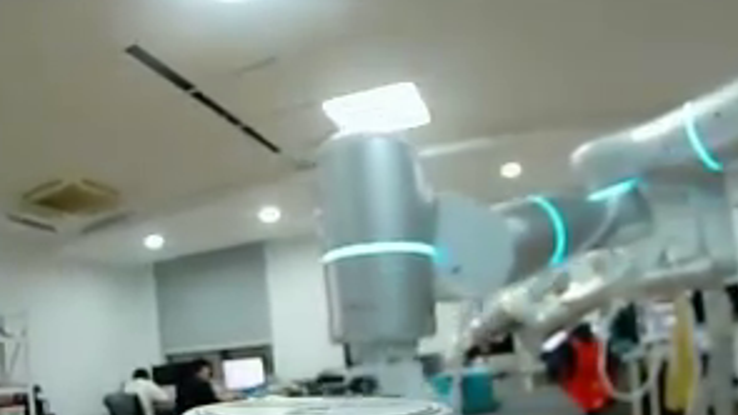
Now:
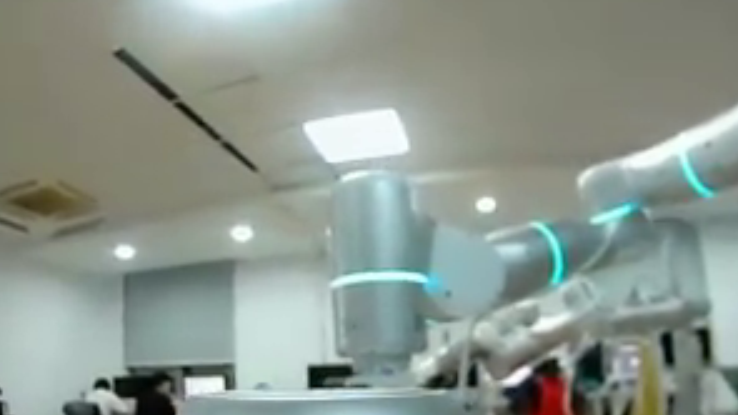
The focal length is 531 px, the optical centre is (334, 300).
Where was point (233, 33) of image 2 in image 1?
[244, 20]
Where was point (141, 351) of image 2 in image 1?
[177, 338]
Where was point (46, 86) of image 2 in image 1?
[61, 87]
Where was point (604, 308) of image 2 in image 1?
[633, 272]
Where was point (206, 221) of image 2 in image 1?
[232, 205]
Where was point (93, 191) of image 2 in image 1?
[118, 185]
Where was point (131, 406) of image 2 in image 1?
[171, 393]
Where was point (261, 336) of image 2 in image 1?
[296, 315]
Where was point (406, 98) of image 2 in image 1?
[422, 72]
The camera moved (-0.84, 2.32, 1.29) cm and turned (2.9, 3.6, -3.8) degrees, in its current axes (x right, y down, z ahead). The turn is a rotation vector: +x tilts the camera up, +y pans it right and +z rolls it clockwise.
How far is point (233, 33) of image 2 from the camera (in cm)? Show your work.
Match in image 1: (244, 20)
Lens distortion: too large to triangulate
Depth by eye ≈ 228.8 cm
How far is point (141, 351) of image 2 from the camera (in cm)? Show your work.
Match in image 1: (177, 338)
Lens distortion: too large to triangulate
Depth by eye ≈ 571.8 cm
